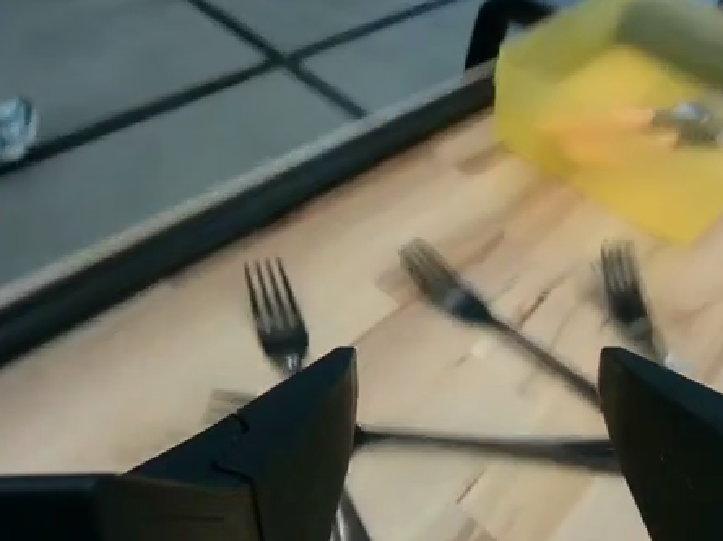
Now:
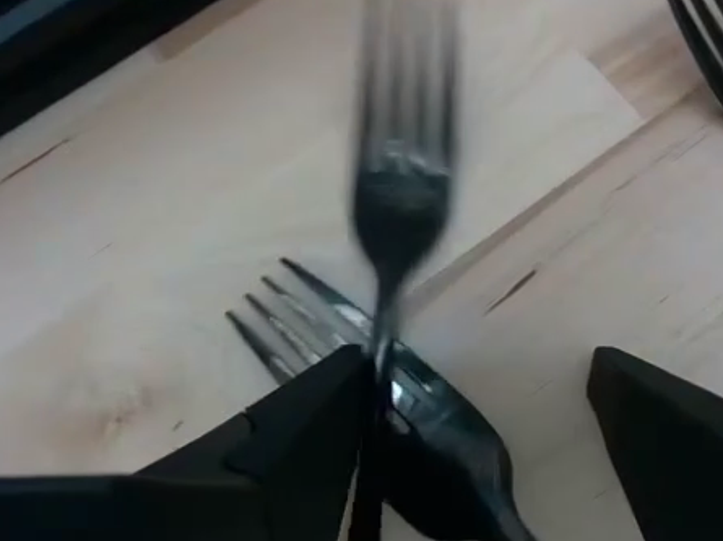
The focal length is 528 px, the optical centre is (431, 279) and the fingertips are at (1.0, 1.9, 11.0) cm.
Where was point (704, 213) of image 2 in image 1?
[425, 338]
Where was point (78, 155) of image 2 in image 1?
[129, 335]
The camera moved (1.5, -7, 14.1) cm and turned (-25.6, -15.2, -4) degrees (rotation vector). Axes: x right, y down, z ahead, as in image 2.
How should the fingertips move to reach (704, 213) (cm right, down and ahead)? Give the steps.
Same point in image 1: (425, 338)
Lens distortion: small
With the camera's turn undone = (425, 338) rotated by (25.6, 15.2, 4) degrees = (578, 96)
Disparity in x = 578 - 704 = -126 px
Pixels from centre = 578 - 431 = 147 px
Depth = (focal length * move right - pixels from centre * move ahead) / disparity = (528 * 1.5 - 147 * 14.1) / (-126) = (792 - 2072.7) / (-126) = -1280.7 / (-126) = 10.2 cm
Right of the camera = (x - centre x) * depth / focal length = (704 - 431) * 10.2 / 528 = 5.3 cm
Down from the camera = (y - centre y) * depth / focal length = (213 - 279) * 10.2 / 528 = -1.3 cm
Offset = (right, down, depth) - fingertips = (5.3, -1.3, 10.2) - (1.0, 1.9, 11.0) = (4.3, -3.2, -0.8) cm
Would the fingertips close on that exact spot? no
